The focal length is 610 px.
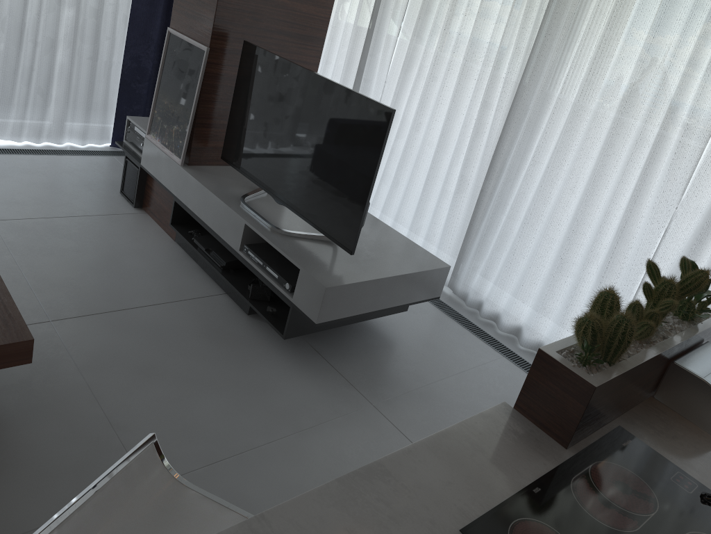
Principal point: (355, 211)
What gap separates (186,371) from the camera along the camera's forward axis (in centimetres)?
269

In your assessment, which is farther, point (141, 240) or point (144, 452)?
point (141, 240)

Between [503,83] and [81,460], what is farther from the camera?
[503,83]

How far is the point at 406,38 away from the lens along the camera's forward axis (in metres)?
4.33

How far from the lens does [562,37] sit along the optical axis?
3.38 metres

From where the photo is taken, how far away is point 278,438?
2.47 m

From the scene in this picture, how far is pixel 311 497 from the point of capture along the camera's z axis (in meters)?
1.25

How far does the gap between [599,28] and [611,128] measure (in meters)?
0.57

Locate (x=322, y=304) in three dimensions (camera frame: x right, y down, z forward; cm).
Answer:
(-15, 40, 270)

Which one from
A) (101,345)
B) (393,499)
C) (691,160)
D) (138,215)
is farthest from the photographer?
(138,215)

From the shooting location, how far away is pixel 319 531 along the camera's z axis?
1.18m

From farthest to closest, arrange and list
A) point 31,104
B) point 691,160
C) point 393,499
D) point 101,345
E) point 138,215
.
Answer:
point 31,104 → point 138,215 → point 691,160 → point 101,345 → point 393,499

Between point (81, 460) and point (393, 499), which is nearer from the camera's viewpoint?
point (393, 499)

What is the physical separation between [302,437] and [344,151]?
1256mm

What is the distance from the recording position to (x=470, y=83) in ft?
13.1

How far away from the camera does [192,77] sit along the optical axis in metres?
3.51

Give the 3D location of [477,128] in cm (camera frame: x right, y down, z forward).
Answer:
(77, -53, 388)

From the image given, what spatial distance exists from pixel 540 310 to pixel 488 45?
1.65m

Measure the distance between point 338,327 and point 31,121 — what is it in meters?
2.95

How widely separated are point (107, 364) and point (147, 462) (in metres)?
1.41

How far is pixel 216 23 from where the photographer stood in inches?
132

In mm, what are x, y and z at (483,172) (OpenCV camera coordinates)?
(815, -250, 3904)

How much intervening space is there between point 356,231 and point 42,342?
1434 mm
